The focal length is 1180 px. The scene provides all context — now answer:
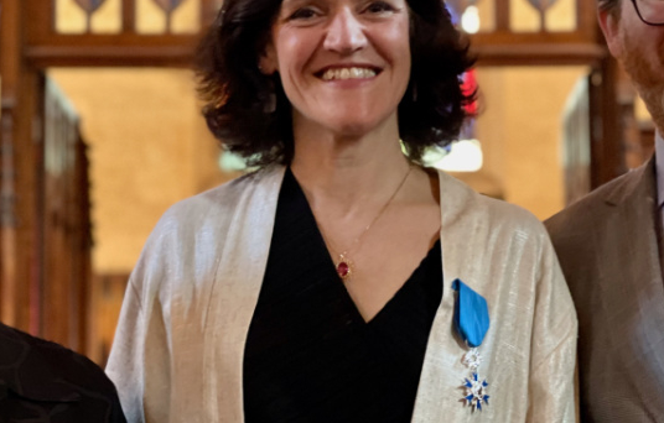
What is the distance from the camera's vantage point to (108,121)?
1055 centimetres

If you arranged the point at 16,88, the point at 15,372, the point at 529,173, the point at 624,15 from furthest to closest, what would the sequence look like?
the point at 529,173 > the point at 16,88 > the point at 624,15 > the point at 15,372

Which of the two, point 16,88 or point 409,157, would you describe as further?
point 16,88

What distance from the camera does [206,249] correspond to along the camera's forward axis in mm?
2085

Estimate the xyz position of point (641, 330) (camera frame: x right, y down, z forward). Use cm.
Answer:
(54, 21, 211)

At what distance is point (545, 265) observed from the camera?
6.69 ft

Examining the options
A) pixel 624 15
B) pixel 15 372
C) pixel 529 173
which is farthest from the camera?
pixel 529 173

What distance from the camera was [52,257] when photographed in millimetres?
4559

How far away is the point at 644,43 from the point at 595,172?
224 cm

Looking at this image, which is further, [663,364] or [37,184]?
[37,184]

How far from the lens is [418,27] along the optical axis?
2139 millimetres

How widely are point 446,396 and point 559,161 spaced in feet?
29.3

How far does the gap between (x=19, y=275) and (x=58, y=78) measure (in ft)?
22.3

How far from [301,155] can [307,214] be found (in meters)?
0.13

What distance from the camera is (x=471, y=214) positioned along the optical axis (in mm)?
2052

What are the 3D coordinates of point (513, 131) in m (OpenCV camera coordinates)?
(1.61, -0.71, 10.64)

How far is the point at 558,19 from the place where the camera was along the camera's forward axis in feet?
30.8

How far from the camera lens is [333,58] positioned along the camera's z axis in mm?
1982

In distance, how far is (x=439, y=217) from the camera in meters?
2.09

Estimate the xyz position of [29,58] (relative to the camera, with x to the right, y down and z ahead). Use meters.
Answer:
(-1.11, -0.56, 4.28)

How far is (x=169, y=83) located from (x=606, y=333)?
29.3 ft

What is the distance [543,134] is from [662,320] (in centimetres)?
866

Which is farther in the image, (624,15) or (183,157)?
(183,157)
